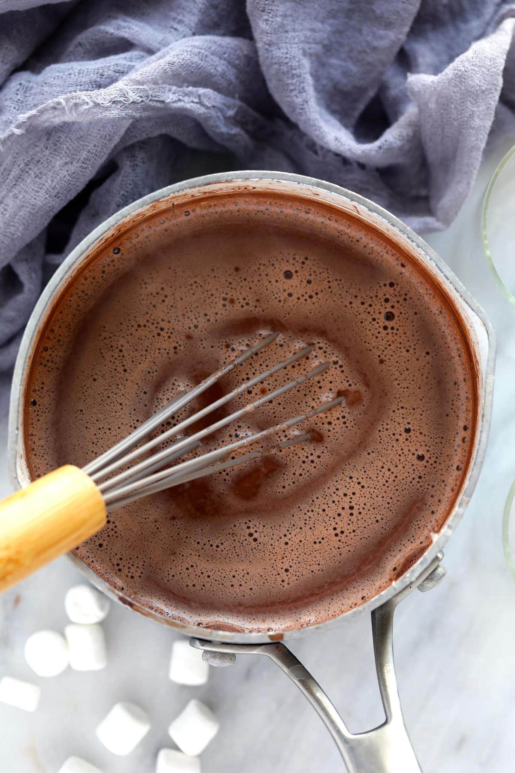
Q1. need width of the hot chocolate
A1. 14cm

Q2. How far away does the hot chocolate sit from the point where this was shot?
A2. 34cm

